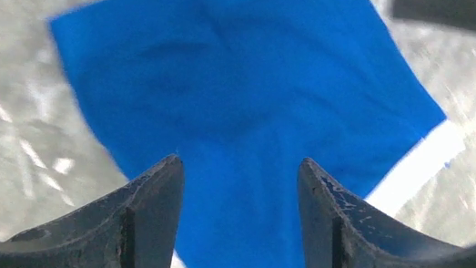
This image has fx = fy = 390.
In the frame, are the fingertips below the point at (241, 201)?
No.
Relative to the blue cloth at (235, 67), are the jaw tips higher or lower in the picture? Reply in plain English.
In the picture, the jaw tips appear lower than the blue cloth at (235, 67).
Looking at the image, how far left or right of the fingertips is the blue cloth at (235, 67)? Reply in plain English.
Roughly 6 millimetres to the left for the blue cloth.
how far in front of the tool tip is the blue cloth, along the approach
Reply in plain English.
About 80 millimetres.
